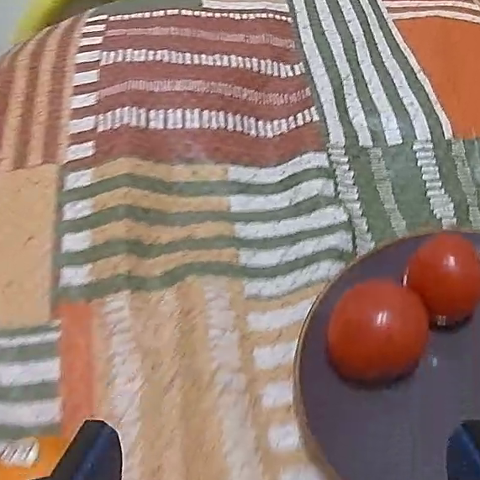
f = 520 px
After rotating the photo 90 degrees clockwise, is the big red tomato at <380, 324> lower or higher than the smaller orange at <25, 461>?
lower
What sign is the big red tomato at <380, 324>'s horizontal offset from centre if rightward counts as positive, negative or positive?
positive
